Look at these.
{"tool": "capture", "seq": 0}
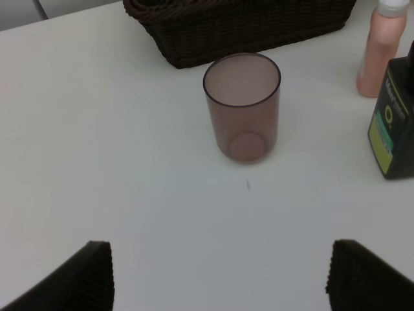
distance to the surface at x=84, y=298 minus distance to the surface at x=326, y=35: -40.2 cm
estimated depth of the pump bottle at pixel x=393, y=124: 32.4 cm
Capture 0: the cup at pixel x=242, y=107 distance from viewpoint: 31.9 cm
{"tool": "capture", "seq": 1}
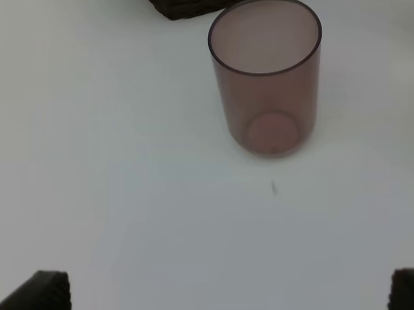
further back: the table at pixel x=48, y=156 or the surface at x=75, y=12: the surface at x=75, y=12
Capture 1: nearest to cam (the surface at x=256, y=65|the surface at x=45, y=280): the surface at x=45, y=280
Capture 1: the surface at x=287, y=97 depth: 33.7 cm
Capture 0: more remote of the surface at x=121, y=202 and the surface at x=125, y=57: the surface at x=125, y=57
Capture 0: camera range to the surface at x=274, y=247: 34.6 cm
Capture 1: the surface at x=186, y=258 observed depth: 36.2 cm
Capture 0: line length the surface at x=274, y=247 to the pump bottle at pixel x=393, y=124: 14.4 cm
